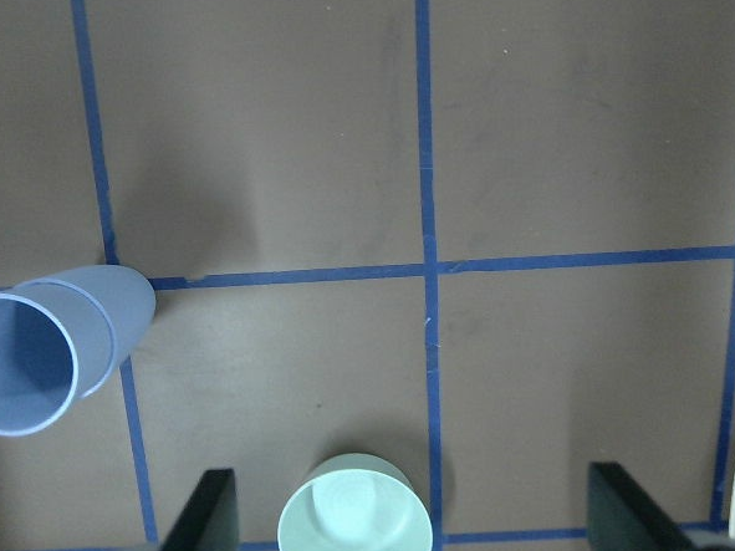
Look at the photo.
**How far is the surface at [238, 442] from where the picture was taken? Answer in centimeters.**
47.6 centimeters

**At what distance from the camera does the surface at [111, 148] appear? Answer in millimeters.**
424 millimeters

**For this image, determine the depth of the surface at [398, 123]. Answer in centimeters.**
41.8 centimeters

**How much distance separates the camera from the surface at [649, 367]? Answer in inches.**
18.1 inches

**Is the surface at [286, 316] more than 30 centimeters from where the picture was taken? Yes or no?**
Yes

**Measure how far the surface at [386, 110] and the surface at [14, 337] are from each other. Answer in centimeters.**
28.8 centimeters

